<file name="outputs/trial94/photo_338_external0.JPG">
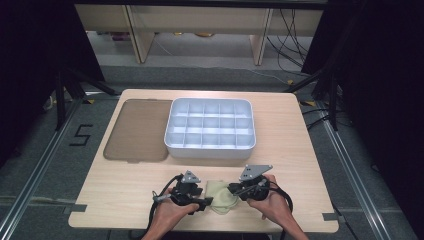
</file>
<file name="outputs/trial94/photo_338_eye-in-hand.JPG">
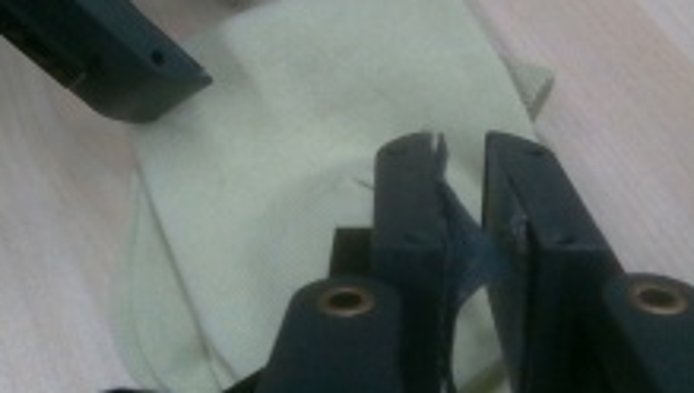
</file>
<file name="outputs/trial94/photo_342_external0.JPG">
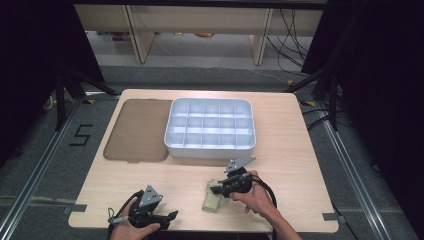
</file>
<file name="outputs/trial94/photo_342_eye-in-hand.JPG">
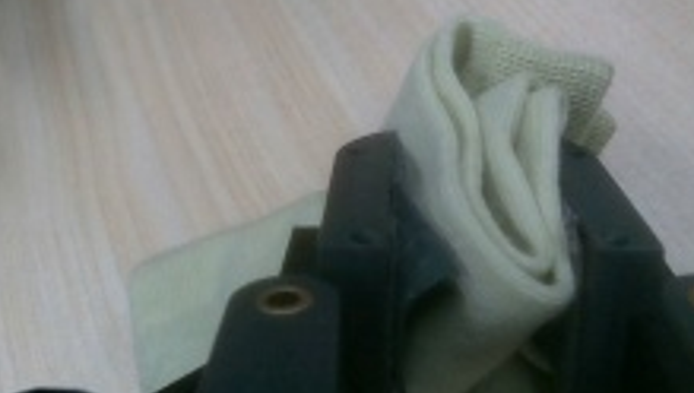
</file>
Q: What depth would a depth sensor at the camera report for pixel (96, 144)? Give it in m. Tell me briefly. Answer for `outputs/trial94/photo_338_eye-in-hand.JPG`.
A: Roughly 0.172 metres from the viewpoint.
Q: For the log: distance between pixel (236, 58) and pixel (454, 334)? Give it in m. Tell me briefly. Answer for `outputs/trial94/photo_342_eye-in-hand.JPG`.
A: Just about 0.116 metres.
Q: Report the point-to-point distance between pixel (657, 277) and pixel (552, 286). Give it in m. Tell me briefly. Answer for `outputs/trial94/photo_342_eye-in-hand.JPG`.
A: Just about 0.011 metres.
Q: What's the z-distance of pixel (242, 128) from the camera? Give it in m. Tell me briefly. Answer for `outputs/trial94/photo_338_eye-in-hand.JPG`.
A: 0.159 metres from the camera.
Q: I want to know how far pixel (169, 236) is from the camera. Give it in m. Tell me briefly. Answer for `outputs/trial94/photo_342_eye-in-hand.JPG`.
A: The depth is 0.160 metres.
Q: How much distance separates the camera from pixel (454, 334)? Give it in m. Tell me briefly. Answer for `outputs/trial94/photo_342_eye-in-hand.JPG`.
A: The camera is 0.078 metres from pixel (454, 334).
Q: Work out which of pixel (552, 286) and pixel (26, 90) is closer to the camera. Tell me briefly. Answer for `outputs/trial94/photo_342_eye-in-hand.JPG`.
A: Pixel (552, 286) is closer.
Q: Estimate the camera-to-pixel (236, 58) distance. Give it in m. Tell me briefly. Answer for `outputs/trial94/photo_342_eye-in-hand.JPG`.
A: Roughly 0.174 metres from the viewpoint.
